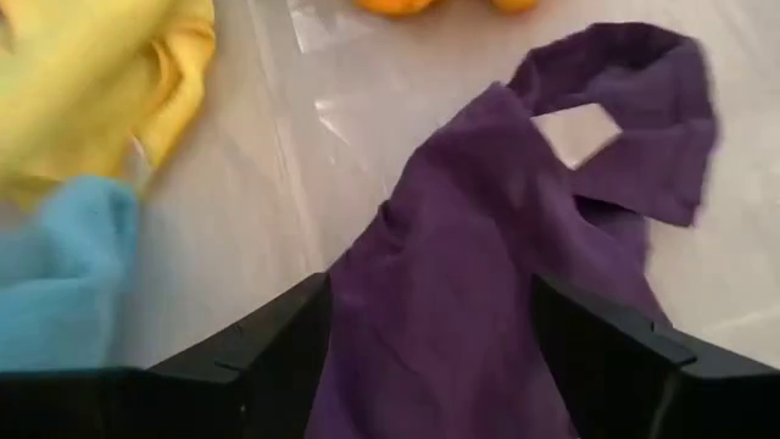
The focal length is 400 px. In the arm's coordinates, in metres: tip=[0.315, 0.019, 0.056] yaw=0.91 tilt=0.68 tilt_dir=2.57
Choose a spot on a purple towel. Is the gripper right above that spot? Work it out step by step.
Purple towel: pixel (494, 217)
Going straight down, the gripper lands at: (433, 307)
Gap right in the picture ≈ 0.026 m
Gap up in the picture ≈ 0.035 m
Picture right, in the arm's axes = (cos(yaw), sin(yaw)) = (cos(0.91), sin(0.91)) = (0.614, 0.790)
Picture up, in the arm's axes = (-sin(yaw), cos(yaw)) = (-0.790, 0.614)
Move = gap right × picture right + gap up × picture up = 0.026 × (0.614, 0.790) + 0.035 × (-0.790, 0.614) = (-0.012, 0.042) m
New position = tip + move = (0.315, 0.019) + (-0.012, 0.042) = (0.303, 0.061) m
Length of the move = √((-0.012)² + 0.042²) = 0.044 m
Lined up (within 0.02 m)? 0.044 ≥ 0.02, so no
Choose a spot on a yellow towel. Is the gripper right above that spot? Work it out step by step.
Yellow towel: pixel (104, 59)
Going straight down, the gripper lands at: (433, 307)
Gap right in the picture ≈ -0.152 m
Gap up in the picture ≈ 0.112 m
Picture right, in the arm's axes = (cos(yaw), sin(yaw)) = (cos(0.91), sin(0.91)) = (0.614, 0.790)
Picture up, in the arm's axes = (-sin(yaw), cos(yaw)) = (-0.790, 0.614)
Move = gap right × picture right + gap up × picture up = -0.152 × (0.614, 0.790) + 0.112 × (-0.790, 0.614) = (-0.182, -0.051) m
New position = tip + move = (0.315, 0.019) + (-0.182, -0.051) = (0.133, -0.032) m
Length of the move = √((-0.182)² + (-0.051)²) = 0.189 m
Lined up (within 0.02 m)? 0.189 ≥ 0.02, so no
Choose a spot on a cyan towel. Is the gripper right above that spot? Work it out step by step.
Cyan towel: pixel (68, 254)
Going straight down, the gripper lands at: (433, 307)
Gap right in the picture ≈ -0.137 m
Gap up in the picture ≈ 0.016 m
Picture right, in the arm's axes = (cos(yaw), sin(yaw)) = (cos(0.91), sin(0.91)) = (0.614, 0.790)
Picture up, in the arm's axes = (-sin(yaw), cos(yaw)) = (-0.790, 0.614)
Move = gap right × picture right + gap up × picture up = -0.137 × (0.614, 0.790) + 0.016 × (-0.790, 0.614) = (-0.097, -0.098) m
New position = tip + move = (0.315, 0.019) + (-0.097, -0.098) = (0.218, -0.079) m
Length of the move = √((-0.097)² + (-0.098)²) = 0.138 m
Lined up (within 0.02 m)? 0.138 ≥ 0.02, so no
